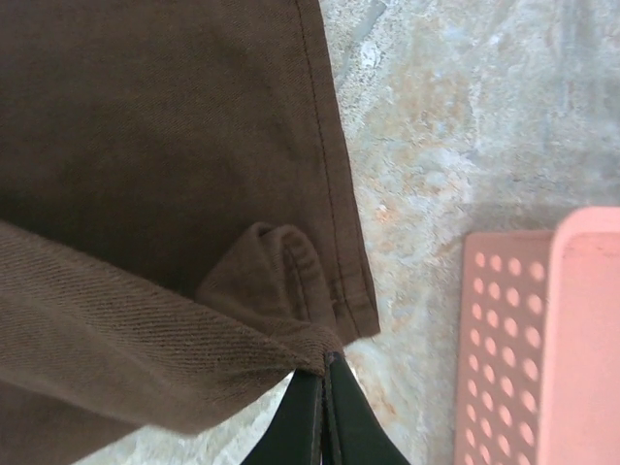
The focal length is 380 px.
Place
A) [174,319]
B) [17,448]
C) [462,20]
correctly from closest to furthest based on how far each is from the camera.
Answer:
1. [174,319]
2. [17,448]
3. [462,20]

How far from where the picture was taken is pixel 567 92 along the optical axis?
243mm

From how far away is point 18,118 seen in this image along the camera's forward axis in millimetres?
195

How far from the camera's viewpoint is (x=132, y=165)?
0.20 m

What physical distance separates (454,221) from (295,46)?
0.14m

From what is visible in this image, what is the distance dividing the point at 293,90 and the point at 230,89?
0.114 feet

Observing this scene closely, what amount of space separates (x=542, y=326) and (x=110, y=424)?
223 mm

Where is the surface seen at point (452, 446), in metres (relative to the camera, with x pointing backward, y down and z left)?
(-0.240, 0.137, -0.091)

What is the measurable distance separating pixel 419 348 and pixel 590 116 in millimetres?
189

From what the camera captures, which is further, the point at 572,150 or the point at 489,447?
the point at 572,150

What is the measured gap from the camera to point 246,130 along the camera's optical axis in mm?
212

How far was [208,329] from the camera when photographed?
0.11m

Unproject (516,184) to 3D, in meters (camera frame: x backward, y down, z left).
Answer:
(-0.240, -0.030, -0.132)

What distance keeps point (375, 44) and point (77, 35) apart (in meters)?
0.16

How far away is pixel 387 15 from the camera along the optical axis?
224 mm

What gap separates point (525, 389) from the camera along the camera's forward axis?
171 mm

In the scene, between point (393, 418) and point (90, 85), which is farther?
point (393, 418)

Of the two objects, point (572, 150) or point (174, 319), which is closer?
point (174, 319)

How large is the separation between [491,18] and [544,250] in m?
0.16

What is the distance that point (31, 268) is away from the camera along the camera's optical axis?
0.13 metres

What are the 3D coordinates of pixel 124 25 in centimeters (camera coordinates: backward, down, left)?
(-20.1, -10.9, 9.8)

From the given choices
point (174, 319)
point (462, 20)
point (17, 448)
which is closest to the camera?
point (174, 319)

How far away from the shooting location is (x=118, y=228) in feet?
0.67
